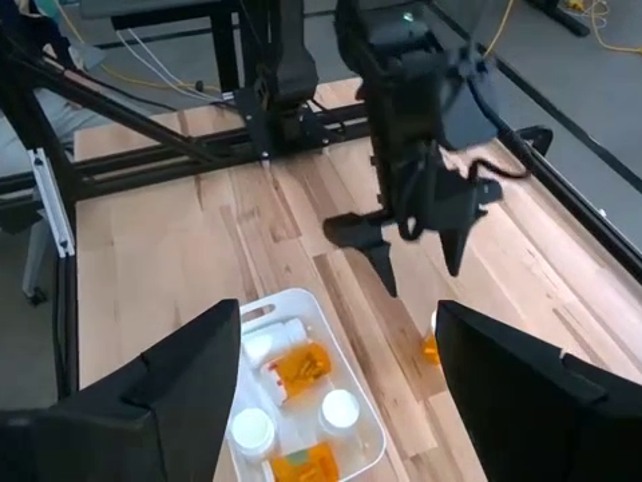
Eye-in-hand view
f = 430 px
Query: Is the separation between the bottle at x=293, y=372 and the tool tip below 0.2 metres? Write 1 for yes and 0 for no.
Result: 0
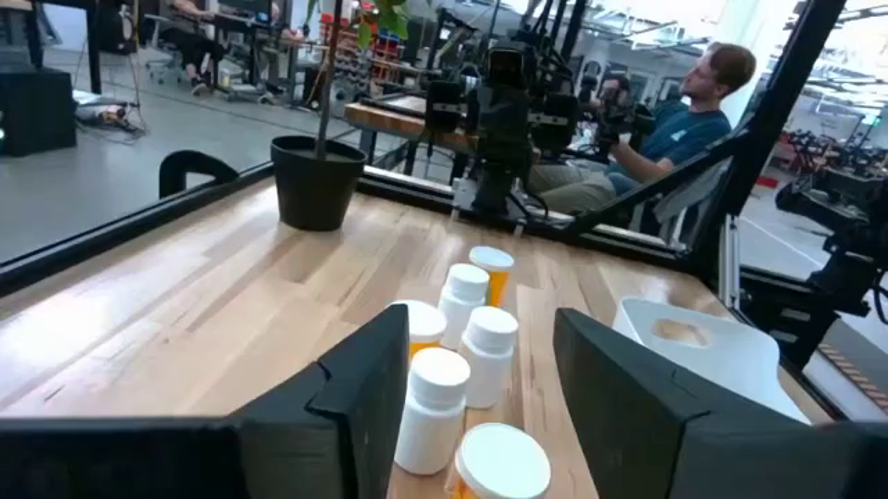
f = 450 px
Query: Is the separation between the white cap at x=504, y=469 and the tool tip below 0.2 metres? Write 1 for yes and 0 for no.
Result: 1
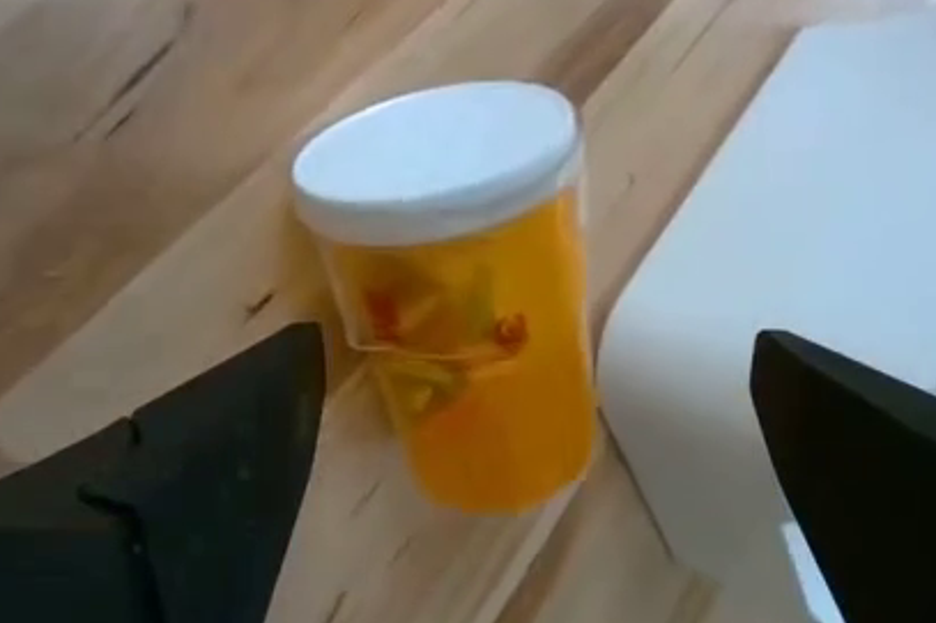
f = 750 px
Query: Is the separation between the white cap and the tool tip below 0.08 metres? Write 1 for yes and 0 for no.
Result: 1
